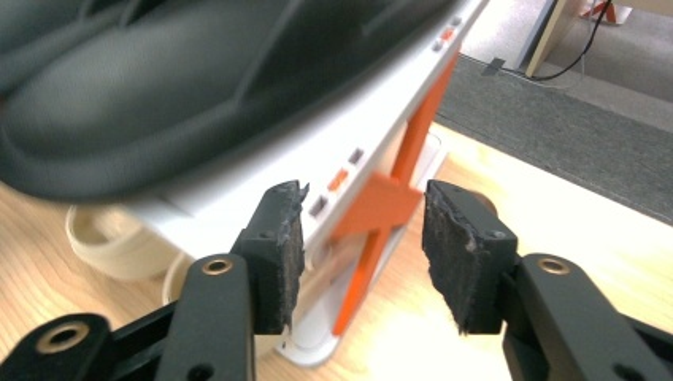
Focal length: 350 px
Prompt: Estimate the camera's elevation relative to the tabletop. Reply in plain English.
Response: It's 272mm up.

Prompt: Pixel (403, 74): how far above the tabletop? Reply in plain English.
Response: Its height is 171mm.

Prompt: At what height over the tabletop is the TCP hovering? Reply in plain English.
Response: I'd estimate 177mm.

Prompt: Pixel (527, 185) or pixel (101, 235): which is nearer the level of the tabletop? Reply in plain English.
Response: It's pixel (527, 185).

